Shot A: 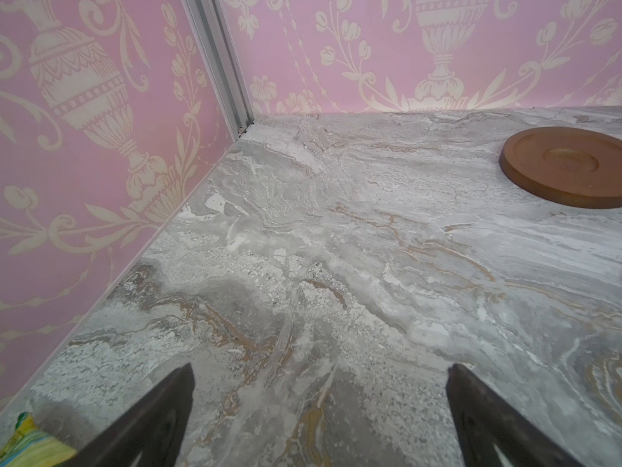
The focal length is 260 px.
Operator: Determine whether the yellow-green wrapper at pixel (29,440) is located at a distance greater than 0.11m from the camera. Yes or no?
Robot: Yes.
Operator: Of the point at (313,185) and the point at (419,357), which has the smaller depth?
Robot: The point at (419,357).
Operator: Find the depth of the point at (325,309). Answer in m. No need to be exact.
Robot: Approximately 0.18m.
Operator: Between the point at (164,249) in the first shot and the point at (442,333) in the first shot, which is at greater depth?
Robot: The point at (164,249) in the first shot.
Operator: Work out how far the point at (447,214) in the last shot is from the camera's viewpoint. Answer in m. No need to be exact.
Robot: Approximately 0.22m.
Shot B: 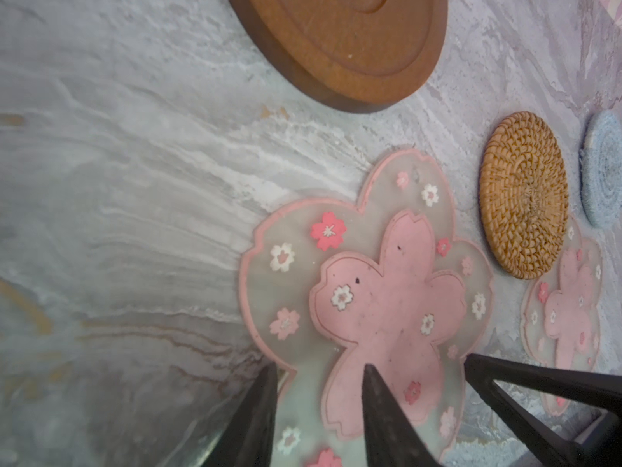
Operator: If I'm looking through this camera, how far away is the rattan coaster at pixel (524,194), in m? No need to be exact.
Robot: Approximately 0.17m.
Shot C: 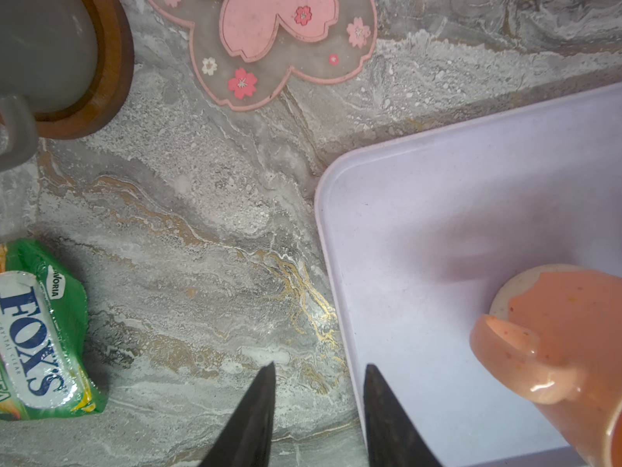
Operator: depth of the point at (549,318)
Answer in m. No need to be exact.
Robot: Approximately 0.14m.
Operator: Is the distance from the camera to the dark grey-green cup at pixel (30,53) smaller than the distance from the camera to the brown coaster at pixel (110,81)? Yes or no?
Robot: Yes.
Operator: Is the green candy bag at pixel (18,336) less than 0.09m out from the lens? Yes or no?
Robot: No.
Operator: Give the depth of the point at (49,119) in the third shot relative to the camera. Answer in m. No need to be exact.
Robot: Approximately 0.17m.
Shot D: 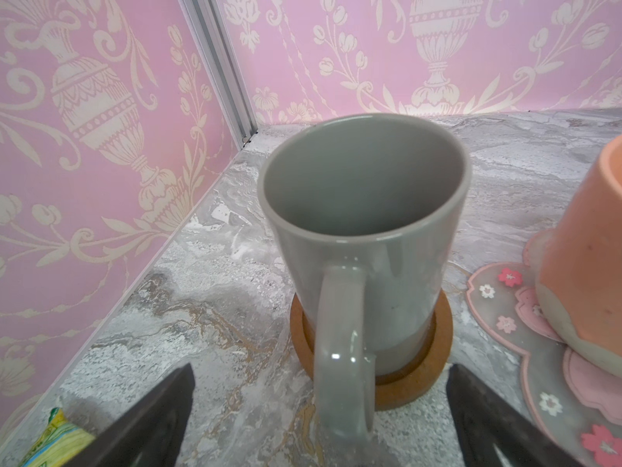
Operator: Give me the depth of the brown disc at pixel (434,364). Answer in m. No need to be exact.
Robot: Approximately 0.15m.
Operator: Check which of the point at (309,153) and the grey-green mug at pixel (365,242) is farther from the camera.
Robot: The point at (309,153).
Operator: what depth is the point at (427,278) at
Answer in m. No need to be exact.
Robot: Approximately 0.10m.
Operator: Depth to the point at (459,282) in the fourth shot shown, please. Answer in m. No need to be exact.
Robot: Approximately 0.19m.
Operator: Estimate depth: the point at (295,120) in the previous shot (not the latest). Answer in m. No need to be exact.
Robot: Approximately 0.18m.
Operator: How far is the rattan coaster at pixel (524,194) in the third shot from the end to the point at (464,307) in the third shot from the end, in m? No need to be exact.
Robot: Approximately 0.09m.
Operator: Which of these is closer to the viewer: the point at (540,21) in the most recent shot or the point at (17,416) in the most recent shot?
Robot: The point at (17,416) in the most recent shot.
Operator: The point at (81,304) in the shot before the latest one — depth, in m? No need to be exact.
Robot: Approximately 0.20m.
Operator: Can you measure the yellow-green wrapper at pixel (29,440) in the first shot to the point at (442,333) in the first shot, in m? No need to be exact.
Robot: Approximately 0.23m.
